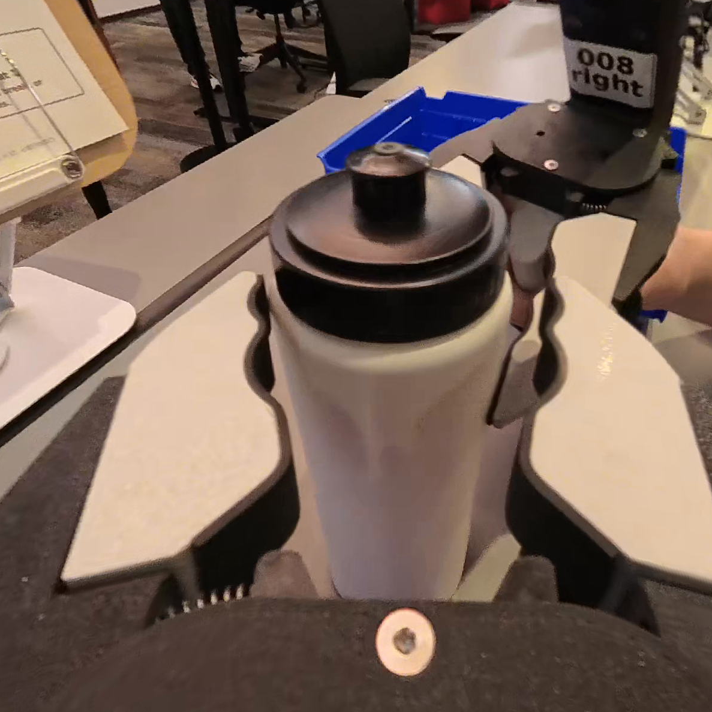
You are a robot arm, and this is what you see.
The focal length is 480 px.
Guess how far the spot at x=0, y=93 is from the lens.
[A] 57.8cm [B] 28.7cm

B

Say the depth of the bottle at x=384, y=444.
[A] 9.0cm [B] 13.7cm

B

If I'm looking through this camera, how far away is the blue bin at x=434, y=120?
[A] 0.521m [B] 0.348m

A

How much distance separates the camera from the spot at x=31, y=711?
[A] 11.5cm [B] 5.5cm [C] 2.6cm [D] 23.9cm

B

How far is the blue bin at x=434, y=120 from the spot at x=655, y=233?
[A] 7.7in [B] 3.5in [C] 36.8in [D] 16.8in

D

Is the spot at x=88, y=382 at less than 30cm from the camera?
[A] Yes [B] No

B

